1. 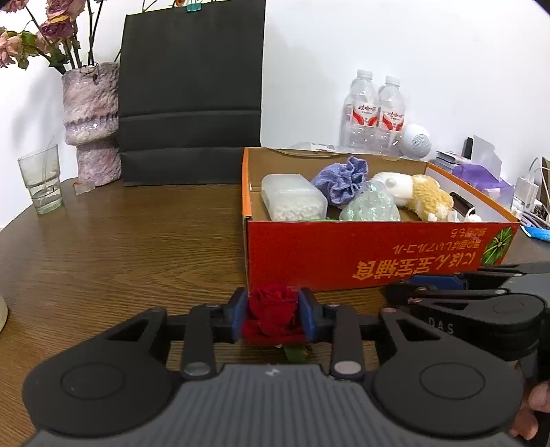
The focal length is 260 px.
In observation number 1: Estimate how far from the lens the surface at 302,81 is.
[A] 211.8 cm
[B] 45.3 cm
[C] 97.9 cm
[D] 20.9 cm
B
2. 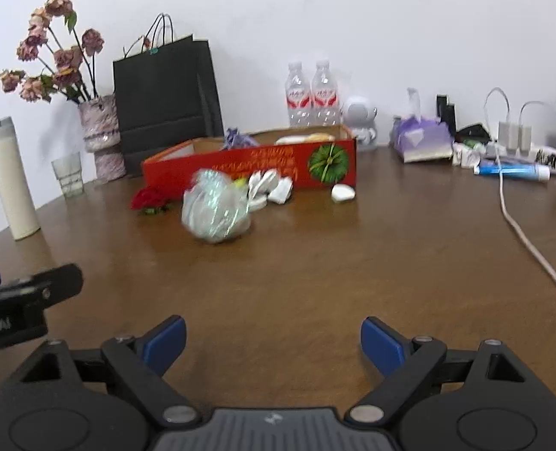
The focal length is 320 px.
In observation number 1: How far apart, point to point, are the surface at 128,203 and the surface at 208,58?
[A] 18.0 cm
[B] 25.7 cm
B
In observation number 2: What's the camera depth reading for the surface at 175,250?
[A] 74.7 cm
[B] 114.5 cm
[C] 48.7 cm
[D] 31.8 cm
D
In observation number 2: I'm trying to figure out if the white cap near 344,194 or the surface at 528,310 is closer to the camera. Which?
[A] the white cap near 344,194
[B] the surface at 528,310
B
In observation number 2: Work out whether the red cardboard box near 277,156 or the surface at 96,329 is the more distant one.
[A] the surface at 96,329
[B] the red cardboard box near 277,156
B
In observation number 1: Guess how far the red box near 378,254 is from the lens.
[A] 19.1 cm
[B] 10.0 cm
A
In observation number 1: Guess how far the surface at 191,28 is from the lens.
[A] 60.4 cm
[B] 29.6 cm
B
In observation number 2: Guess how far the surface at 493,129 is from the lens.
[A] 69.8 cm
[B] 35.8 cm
A
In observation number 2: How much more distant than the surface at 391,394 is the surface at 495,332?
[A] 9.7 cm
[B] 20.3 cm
A
